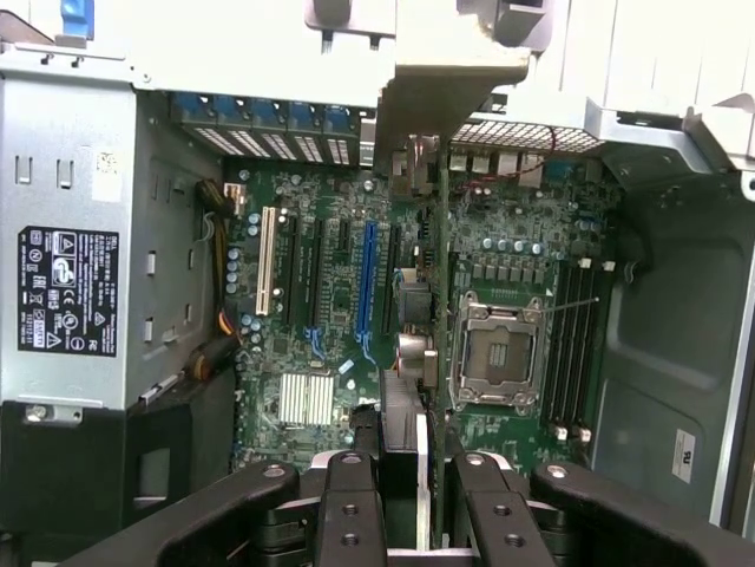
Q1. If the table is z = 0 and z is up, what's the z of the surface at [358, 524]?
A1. 29.3 centimeters

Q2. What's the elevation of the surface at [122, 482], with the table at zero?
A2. 12.1 centimeters

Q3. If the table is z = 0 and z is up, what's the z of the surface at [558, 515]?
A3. 27.8 centimeters

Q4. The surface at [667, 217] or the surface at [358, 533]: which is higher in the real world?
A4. the surface at [358, 533]

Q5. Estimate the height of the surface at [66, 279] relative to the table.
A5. 13.7 centimeters

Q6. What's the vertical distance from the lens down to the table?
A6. 37.5 centimeters

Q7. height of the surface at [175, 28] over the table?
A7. 0.0 centimeters

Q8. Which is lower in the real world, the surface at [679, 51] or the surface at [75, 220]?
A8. the surface at [679, 51]

